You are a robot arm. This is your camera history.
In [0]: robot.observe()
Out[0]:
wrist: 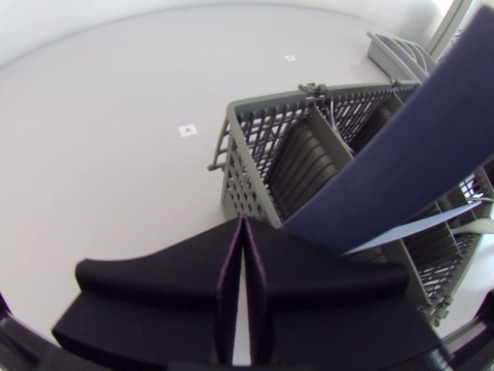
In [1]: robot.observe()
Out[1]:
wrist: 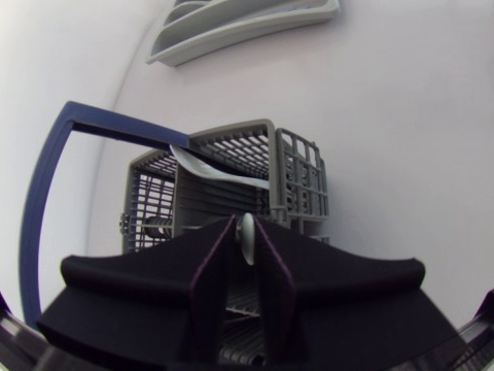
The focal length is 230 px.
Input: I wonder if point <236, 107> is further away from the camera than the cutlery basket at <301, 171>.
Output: yes
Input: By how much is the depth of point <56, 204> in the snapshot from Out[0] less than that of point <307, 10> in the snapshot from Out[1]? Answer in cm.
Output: 4.2 cm
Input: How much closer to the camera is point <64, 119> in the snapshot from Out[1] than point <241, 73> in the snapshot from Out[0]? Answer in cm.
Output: 22.2 cm
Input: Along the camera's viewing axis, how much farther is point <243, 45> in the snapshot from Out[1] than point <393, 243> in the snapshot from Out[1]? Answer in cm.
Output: 14.3 cm
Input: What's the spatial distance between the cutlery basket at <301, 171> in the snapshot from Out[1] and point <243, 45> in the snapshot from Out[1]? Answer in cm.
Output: 27.3 cm
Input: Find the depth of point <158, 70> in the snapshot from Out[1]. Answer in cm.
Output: 45.1 cm
